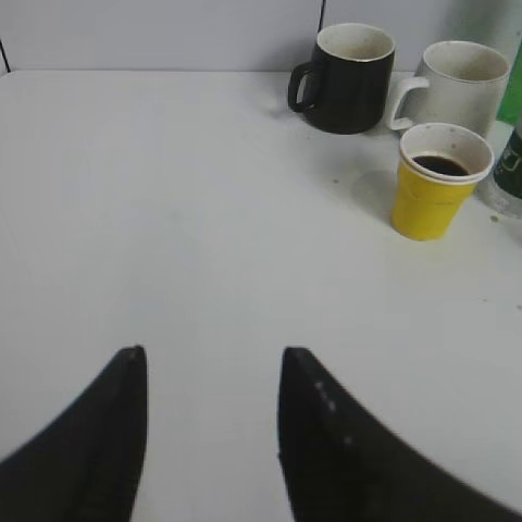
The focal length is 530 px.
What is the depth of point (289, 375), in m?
0.11
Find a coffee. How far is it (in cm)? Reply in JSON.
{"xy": [443, 165], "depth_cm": 46.4}
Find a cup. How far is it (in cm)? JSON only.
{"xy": [346, 73], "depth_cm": 54.1}
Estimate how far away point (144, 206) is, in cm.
51.3
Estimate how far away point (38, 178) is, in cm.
54.2
